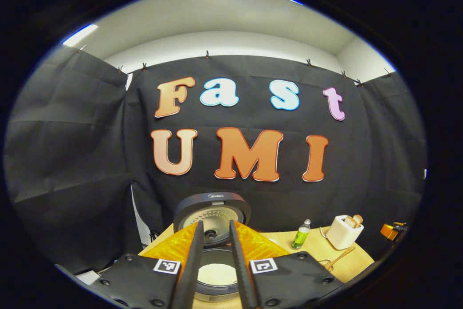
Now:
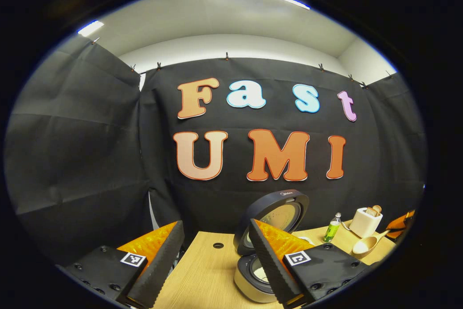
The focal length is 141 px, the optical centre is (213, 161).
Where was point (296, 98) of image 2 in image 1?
[273, 95]
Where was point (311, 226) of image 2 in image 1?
[283, 229]
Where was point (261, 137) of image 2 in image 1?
[229, 136]
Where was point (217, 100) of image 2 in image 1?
[192, 98]
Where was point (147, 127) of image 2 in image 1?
[130, 125]
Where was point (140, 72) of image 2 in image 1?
[127, 72]
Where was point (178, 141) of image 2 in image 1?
[154, 138]
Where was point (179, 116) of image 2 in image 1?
[156, 115]
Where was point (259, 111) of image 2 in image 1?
[231, 109]
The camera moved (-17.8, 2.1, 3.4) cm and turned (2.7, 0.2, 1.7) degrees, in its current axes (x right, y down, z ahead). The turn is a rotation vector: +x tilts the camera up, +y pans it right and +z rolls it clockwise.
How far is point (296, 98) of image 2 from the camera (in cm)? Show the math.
Same point in image 1: (273, 95)
Lens distortion: too large to triangulate
Depth ≈ 69.7 cm
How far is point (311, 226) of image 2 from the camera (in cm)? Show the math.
Same point in image 1: (283, 229)
Lens distortion: too large to triangulate
Depth ≈ 66.8 cm
